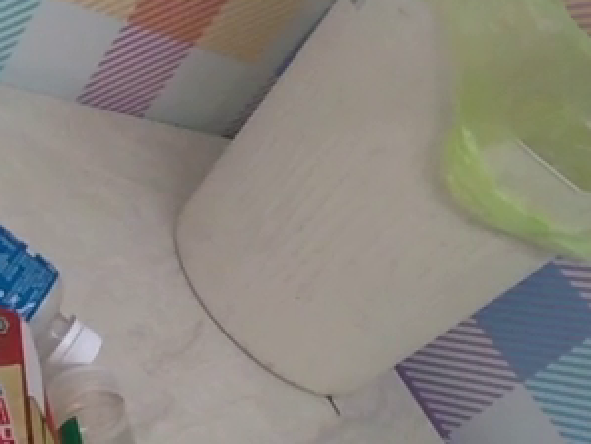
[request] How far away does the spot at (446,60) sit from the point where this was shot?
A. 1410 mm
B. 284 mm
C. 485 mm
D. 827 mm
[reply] C
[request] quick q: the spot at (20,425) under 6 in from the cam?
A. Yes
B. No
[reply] B
